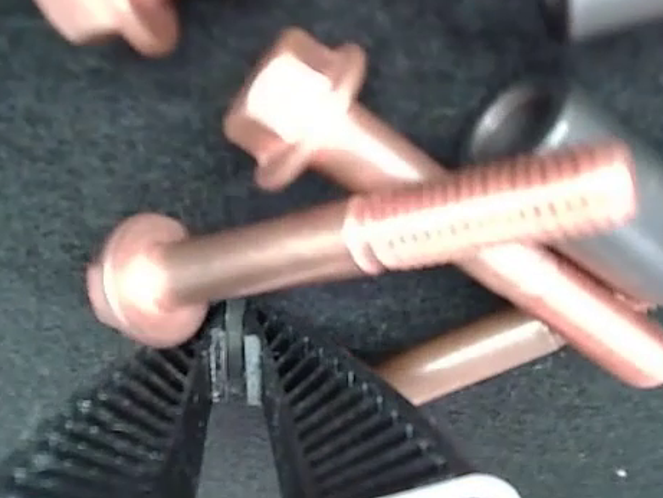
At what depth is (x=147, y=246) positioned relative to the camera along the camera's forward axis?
4.24 inches

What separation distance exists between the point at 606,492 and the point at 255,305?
9.5 cm

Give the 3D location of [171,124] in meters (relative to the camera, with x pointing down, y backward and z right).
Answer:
(-0.021, -0.107, -0.026)

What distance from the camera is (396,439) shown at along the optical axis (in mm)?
92

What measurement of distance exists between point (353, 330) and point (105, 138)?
0.059m

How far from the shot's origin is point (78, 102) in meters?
0.104

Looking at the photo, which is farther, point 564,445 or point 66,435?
point 564,445

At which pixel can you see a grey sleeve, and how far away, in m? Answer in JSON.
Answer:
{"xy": [637, 223], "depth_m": 0.099}

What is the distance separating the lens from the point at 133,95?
10.4 cm

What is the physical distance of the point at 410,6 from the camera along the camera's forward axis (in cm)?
9.6

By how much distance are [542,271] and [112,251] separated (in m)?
0.069

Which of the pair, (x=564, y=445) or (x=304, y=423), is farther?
(x=564, y=445)

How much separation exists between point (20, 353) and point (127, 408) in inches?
2.26

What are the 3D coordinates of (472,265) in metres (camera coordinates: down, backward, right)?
(0.003, -0.105, 0.022)

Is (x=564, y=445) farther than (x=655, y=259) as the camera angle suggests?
Yes

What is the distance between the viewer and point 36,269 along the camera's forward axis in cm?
12.4

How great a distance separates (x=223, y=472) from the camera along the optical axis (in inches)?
6.21

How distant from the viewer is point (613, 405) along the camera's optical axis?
14.1cm
